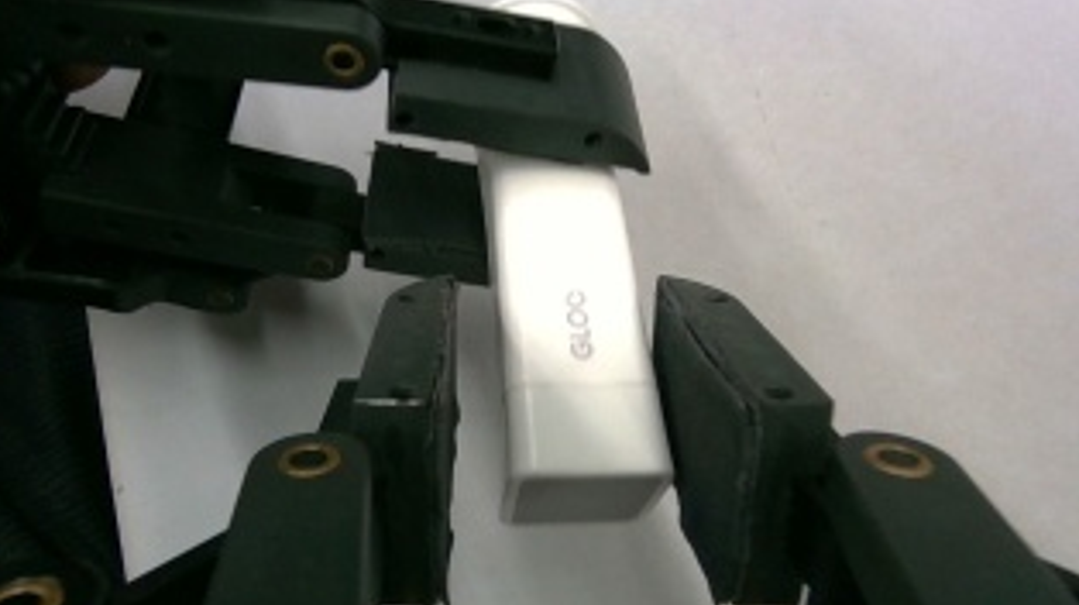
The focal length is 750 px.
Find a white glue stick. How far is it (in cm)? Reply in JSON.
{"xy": [589, 469], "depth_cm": 9.0}
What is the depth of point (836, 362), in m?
0.145
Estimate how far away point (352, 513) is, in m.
0.061
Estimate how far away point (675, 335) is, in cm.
8.5
